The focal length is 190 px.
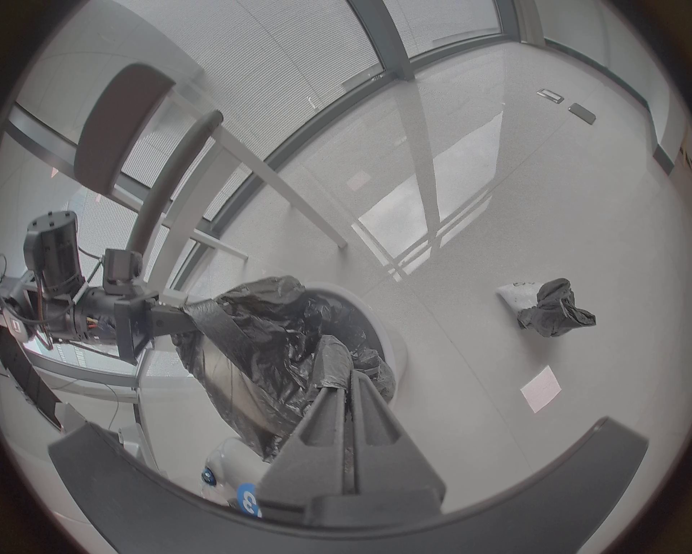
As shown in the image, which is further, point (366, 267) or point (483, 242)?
point (366, 267)

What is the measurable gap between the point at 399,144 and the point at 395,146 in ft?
0.063

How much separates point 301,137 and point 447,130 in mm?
725

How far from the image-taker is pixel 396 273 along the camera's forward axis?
45.1 centimetres

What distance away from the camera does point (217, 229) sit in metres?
0.981

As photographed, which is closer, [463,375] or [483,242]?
[463,375]

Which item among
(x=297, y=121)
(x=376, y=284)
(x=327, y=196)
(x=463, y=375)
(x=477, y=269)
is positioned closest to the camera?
(x=463, y=375)

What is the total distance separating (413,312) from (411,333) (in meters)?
0.048

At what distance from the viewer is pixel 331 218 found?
61.6 centimetres

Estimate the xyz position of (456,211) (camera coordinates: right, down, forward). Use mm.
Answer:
(284, -169, 419)

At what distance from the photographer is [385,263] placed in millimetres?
472

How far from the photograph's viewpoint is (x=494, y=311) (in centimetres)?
32.1

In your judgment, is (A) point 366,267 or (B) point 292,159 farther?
(B) point 292,159

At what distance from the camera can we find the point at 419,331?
0.385 m

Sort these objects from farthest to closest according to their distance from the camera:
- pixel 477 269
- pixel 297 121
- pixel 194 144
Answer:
pixel 297 121, pixel 477 269, pixel 194 144

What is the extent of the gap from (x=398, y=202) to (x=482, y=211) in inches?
9.10

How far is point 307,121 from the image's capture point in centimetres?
84.1

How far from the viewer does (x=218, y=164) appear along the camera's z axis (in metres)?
0.233

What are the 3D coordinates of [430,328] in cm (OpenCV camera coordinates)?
(18.3, 10.9, 37.6)

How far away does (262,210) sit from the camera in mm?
848

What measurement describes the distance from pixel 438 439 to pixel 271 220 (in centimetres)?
92.9

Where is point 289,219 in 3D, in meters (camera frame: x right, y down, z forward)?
(-0.224, -0.232, 0.714)

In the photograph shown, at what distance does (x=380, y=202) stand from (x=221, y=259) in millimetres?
893
